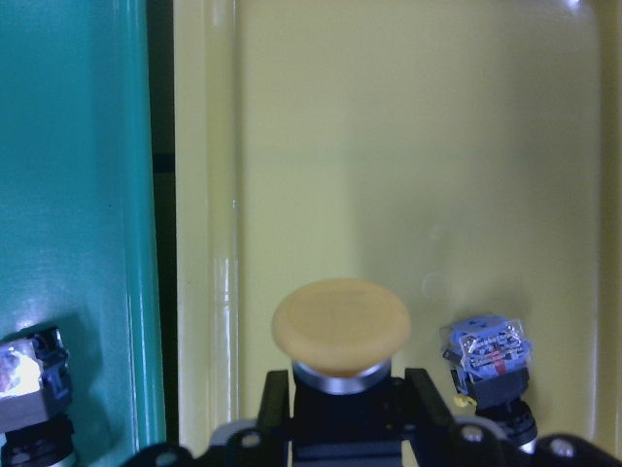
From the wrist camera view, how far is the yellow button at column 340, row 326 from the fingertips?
0.035 m
